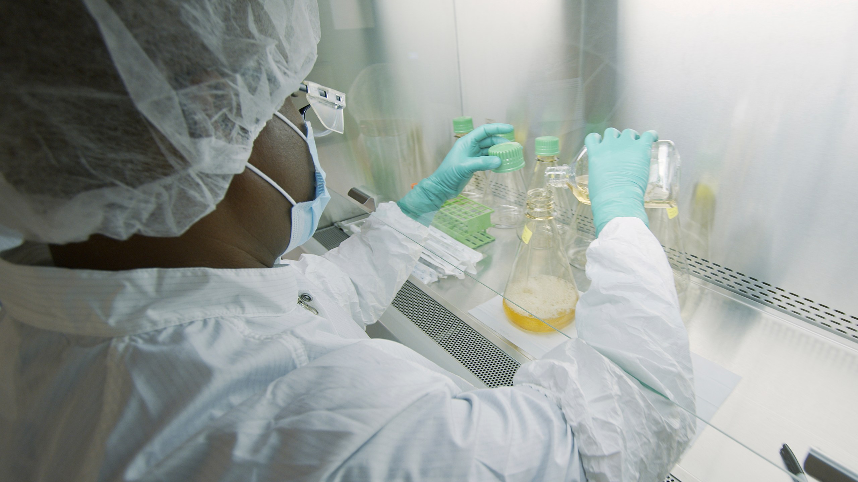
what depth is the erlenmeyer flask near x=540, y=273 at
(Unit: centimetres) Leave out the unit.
66.3
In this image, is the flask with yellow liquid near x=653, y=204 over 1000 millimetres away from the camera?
no
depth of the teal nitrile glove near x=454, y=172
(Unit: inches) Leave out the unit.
30.1
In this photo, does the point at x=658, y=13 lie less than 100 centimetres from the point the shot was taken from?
yes
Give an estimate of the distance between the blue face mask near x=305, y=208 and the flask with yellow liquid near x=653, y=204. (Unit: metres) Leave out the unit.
0.431
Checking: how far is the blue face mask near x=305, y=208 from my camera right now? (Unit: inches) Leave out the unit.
21.6
